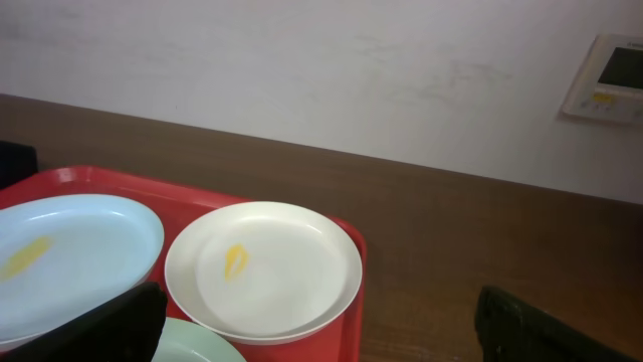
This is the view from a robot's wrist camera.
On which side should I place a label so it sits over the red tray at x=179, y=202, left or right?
Left

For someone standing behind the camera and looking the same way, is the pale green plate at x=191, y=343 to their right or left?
Left

